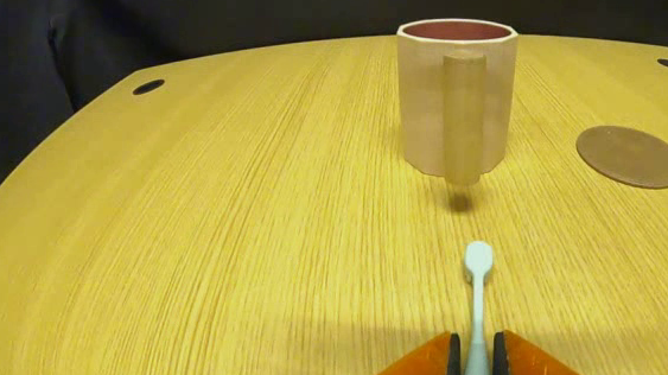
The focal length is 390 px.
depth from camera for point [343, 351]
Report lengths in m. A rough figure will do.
0.16
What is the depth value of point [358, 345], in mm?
156
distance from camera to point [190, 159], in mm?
332
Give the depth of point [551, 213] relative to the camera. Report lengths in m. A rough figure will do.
0.20
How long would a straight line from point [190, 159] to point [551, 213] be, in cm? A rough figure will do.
30
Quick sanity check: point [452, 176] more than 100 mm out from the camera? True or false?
true
